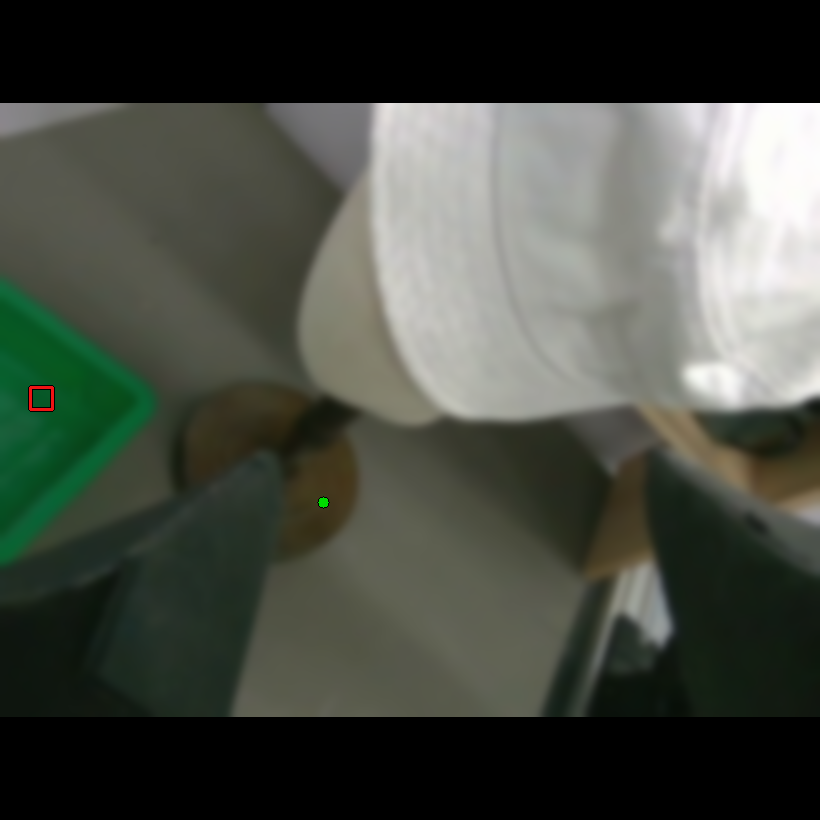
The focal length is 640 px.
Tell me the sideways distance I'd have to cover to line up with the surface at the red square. It comes to 30.1 centimetres left.
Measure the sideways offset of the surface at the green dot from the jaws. Roughly 11.4 centimetres left.
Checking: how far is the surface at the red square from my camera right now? Estimated at 45.1 centimetres.
